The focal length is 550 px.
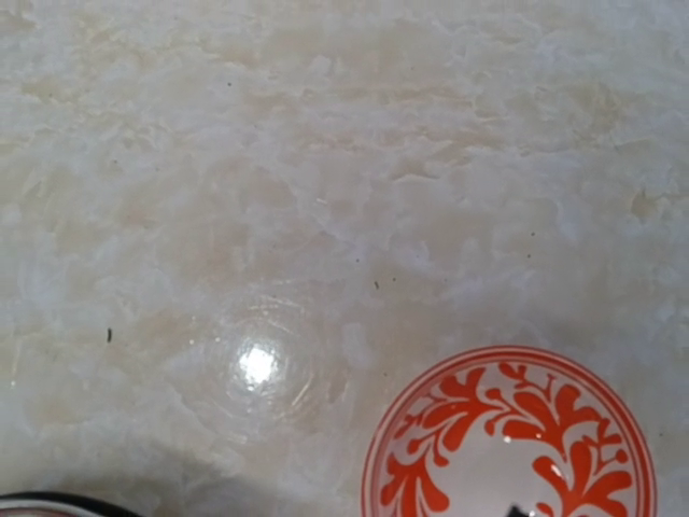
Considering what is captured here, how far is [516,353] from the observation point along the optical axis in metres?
0.214

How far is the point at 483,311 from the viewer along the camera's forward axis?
0.278 m

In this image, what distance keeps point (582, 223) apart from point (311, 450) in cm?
19.3

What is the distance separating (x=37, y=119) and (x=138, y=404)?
212 millimetres

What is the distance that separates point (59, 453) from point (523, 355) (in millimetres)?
230

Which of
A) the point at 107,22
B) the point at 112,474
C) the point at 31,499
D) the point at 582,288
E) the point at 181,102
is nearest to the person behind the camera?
the point at 31,499

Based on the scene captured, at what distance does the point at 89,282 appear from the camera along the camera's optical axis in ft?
0.955

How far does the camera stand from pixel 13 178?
32.2cm

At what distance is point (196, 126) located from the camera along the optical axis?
33.0 centimetres

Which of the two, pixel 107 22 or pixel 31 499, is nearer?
pixel 31 499

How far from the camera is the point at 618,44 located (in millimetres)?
350

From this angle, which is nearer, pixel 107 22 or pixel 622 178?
pixel 622 178

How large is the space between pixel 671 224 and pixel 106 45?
394mm

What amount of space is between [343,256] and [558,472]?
0.495ft

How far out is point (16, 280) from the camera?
29.3cm

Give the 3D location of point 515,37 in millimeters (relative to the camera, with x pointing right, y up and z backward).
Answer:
(121, 153, -353)

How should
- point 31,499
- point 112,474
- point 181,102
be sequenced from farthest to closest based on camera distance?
point 181,102, point 112,474, point 31,499

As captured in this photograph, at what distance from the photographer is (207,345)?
276 mm

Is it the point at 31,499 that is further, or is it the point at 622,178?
the point at 622,178

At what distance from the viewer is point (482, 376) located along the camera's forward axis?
0.724 ft

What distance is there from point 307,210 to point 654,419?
0.708 feet

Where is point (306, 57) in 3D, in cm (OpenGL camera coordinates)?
(-2.2, 13.3, -34.9)

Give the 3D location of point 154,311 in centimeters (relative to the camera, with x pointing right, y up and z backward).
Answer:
(-9.8, -2.8, -28.3)
